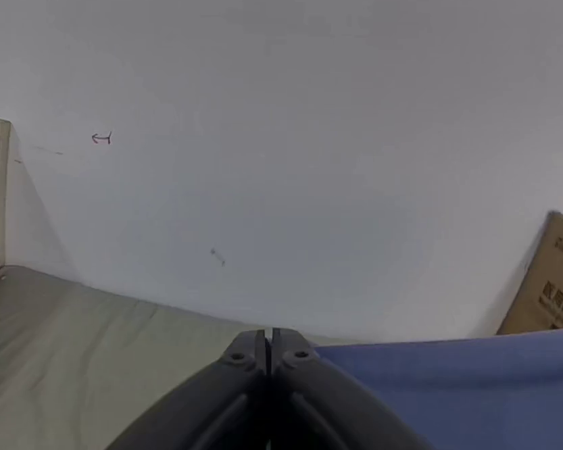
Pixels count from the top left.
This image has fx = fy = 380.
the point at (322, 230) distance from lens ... 37.0 in
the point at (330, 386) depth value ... 3.1 in
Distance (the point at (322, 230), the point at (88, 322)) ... 23.5 in
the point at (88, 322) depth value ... 31.5 in
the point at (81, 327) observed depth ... 30.6 in
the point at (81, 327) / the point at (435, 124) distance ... 37.7 in
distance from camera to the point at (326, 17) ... 29.8 in
